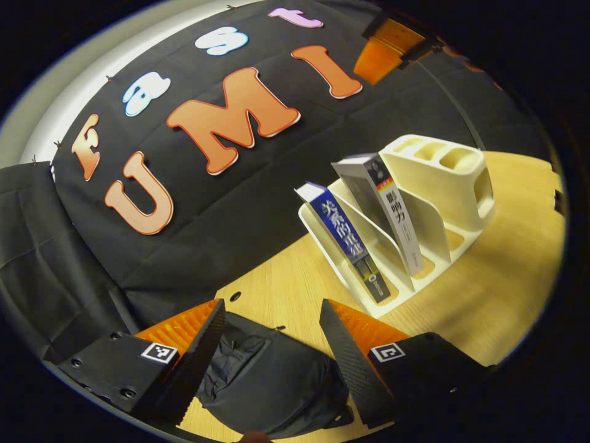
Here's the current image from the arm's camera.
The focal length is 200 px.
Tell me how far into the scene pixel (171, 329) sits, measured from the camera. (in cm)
7.8 centimeters
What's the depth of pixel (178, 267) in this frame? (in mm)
708 millimeters
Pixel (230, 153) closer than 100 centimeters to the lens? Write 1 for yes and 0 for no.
1
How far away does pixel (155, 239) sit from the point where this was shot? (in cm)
65.4 centimeters
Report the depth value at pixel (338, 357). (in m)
0.089 meters
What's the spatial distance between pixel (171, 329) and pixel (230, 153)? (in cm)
61.0 centimeters
